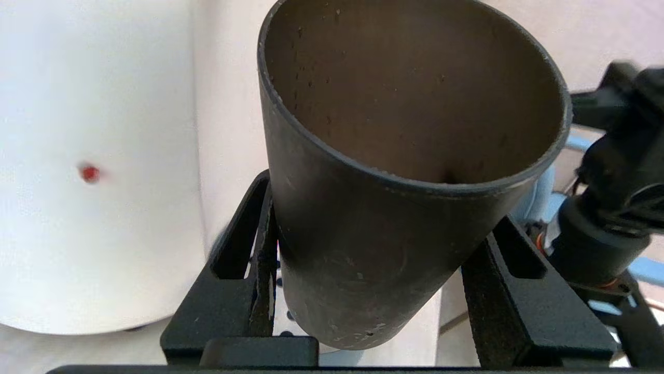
Input: The cup at pixel <363, 249> is how far from the camera? Use a full sentence.
Output: The photo places the cup at pixel <363, 249> at a depth of 9.9cm.
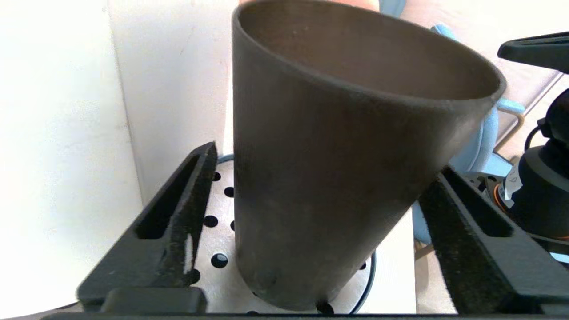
Input: Pixel <268, 274> is how far from the camera? Use a full sentence.
Output: The photo places pixel <268, 274> at a depth of 12.1cm.
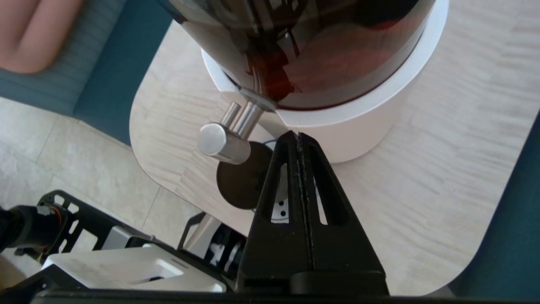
Input: The tap at pixel <219, 142> is how far from the camera? Use a full sentence.
Output: The photo places the tap at pixel <219, 142> at a depth of 19.4cm.
